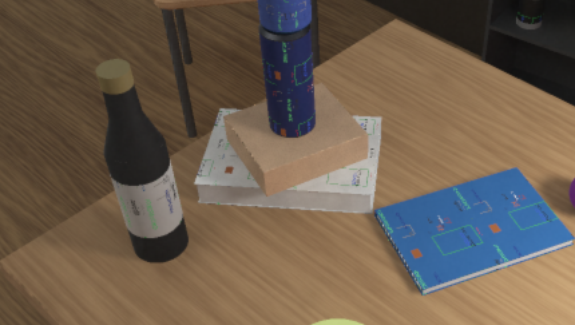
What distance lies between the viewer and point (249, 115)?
93.4cm

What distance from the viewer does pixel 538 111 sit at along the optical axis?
39.88 inches

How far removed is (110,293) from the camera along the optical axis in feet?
2.749

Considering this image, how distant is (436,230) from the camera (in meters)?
0.857

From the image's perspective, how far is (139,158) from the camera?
0.771 metres

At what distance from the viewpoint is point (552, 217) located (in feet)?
2.818

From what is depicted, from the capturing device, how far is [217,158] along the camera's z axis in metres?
0.939

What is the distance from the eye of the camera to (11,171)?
2346 millimetres

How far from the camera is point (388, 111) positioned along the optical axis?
1.033m
